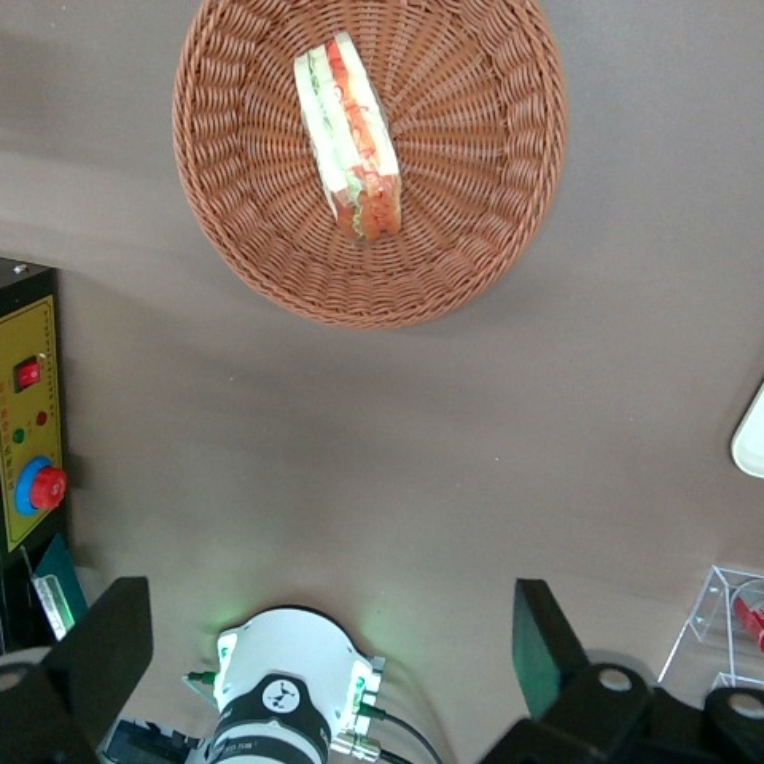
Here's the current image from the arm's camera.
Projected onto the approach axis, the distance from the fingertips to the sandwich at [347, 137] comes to 28 centimeters.
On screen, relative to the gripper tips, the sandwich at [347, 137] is higher.
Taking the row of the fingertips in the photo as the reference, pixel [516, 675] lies below it.
